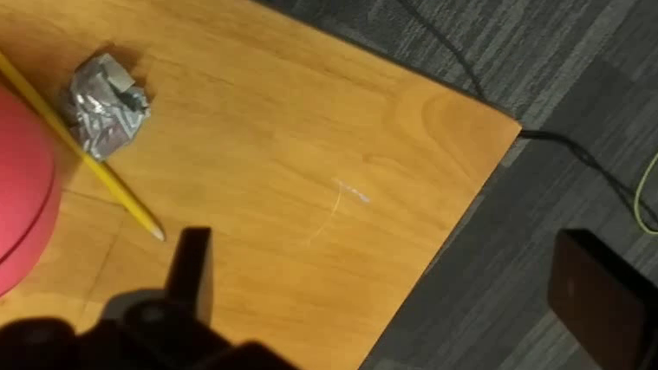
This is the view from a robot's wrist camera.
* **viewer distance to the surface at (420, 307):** 193.0 cm
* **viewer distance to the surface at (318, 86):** 38.4 cm
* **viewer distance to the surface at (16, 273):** 27.2 cm
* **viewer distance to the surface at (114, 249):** 39.4 cm
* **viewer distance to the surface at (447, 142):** 44.0 cm
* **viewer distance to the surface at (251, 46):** 35.6 cm
